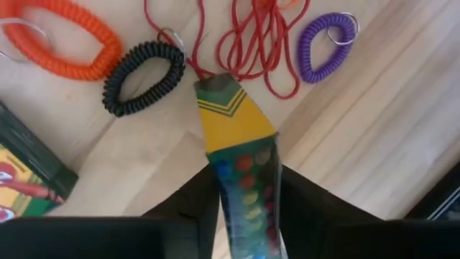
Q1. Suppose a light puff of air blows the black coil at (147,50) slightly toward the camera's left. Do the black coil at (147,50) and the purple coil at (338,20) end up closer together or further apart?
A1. further apart

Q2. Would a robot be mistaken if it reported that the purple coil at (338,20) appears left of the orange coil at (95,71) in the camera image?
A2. yes

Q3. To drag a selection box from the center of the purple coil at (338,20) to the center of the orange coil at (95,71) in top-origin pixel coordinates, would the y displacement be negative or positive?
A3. positive

